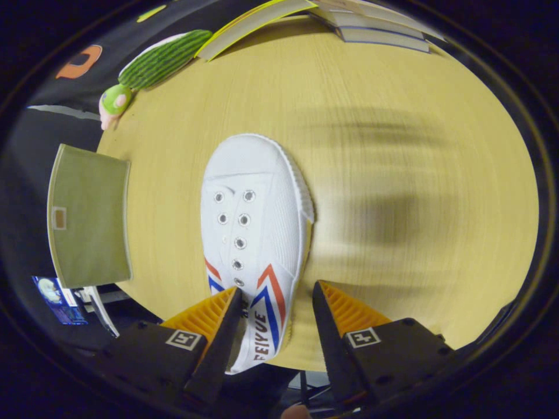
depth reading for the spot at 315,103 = 17.8 centimetres
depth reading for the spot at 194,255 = 21.9 centimetres
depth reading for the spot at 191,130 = 24.1 centimetres
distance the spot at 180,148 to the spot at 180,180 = 5.9 centimetres
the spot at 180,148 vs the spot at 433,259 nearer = the spot at 433,259
